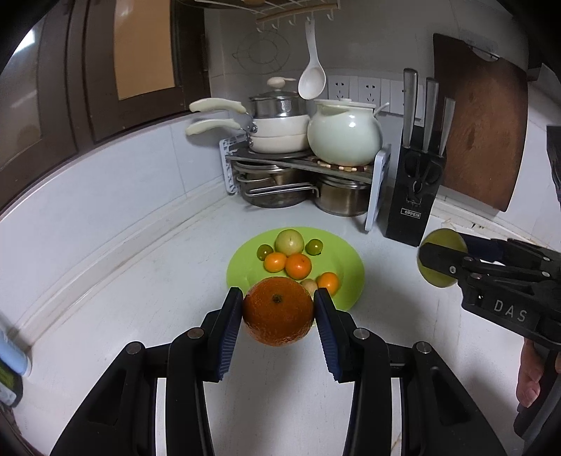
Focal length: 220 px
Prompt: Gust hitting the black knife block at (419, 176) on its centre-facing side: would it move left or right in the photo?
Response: Right

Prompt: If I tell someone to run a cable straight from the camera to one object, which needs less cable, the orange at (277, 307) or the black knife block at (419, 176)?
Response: The orange

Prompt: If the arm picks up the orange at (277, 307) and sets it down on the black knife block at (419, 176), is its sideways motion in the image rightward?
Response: Yes

